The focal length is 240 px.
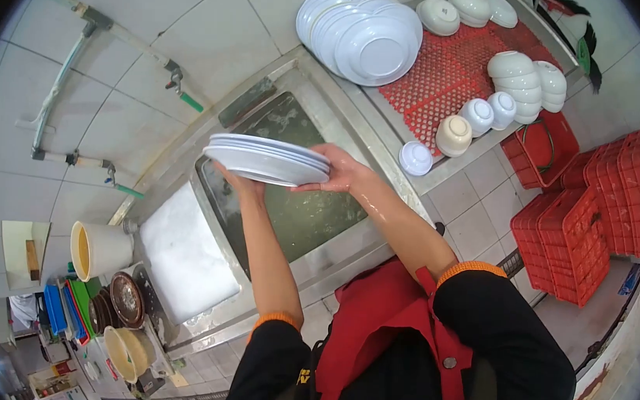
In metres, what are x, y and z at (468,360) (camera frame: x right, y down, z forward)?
(0.145, 0.154, 0.160)

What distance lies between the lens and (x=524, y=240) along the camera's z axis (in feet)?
3.58

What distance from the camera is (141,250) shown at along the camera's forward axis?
2.588 ft

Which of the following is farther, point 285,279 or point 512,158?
point 512,158

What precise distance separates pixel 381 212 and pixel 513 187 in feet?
4.81

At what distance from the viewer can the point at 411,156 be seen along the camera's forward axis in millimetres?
575

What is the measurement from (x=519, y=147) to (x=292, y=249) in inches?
56.38

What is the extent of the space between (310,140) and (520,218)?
4.509 ft

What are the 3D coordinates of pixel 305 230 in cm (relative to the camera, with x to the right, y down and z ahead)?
(-3.9, 8.4, 66.2)

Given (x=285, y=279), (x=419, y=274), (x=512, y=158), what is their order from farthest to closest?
(x=512, y=158) > (x=285, y=279) > (x=419, y=274)

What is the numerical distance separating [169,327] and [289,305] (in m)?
0.72

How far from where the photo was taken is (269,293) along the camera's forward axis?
39.2cm

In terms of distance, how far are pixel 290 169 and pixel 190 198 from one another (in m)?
0.59

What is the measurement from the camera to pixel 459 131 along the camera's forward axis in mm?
488

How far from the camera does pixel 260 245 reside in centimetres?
43.2

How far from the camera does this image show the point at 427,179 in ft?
1.90

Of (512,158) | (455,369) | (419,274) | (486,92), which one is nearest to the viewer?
(455,369)

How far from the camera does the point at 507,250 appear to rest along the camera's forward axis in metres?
1.19

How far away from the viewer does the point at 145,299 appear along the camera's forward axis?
2.465ft

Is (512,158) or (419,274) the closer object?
(419,274)

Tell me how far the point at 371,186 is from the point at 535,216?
1.24 m

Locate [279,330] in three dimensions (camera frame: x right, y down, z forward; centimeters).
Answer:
(-6.5, 20.5, 33.5)
